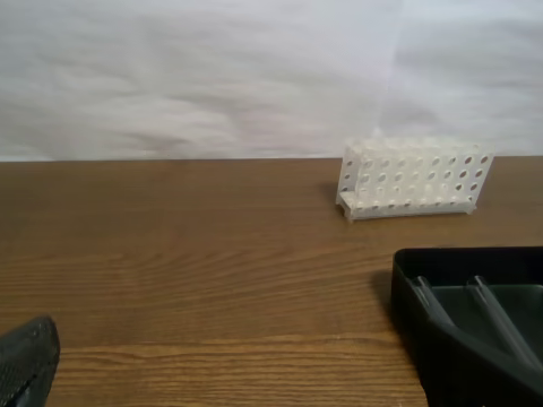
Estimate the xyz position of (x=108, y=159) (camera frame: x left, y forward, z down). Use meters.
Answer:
(0.280, 0.602, -0.075)

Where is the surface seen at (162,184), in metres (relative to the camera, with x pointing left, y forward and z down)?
(0.164, 0.537, -0.028)

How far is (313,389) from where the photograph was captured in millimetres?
271

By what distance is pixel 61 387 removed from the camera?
0.252m

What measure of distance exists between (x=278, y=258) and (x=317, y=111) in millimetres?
309

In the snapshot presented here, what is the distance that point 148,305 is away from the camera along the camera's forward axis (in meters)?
0.328

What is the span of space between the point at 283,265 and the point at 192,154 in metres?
0.312

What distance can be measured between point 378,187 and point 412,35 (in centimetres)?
27.0

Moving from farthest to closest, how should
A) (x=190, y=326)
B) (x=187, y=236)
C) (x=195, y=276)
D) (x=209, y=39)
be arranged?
1. (x=209, y=39)
2. (x=187, y=236)
3. (x=195, y=276)
4. (x=190, y=326)

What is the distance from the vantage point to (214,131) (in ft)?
1.996

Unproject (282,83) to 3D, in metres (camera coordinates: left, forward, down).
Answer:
(-0.016, 0.583, -0.190)

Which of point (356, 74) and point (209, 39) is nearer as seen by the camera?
point (209, 39)

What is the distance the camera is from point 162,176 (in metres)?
0.559

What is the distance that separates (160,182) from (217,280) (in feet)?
0.776

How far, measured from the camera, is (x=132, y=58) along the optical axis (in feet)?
1.736

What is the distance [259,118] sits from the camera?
23.94 inches

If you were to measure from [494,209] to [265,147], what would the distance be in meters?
0.350

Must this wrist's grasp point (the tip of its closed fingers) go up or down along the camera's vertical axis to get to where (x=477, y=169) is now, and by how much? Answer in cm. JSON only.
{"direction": "up", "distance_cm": 7.9}

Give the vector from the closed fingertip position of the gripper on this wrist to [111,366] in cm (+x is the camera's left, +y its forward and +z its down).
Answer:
(11.4, 17.4, 9.0)

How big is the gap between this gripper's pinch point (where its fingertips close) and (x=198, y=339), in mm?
224

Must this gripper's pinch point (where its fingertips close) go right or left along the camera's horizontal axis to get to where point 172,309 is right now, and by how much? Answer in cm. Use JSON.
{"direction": "left", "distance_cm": 8.1}

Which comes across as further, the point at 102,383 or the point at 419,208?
the point at 419,208

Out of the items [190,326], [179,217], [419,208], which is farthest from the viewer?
[419,208]

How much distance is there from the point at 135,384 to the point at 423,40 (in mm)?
602

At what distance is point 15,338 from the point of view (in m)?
0.075

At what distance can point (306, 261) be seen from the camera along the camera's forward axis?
40.0 cm
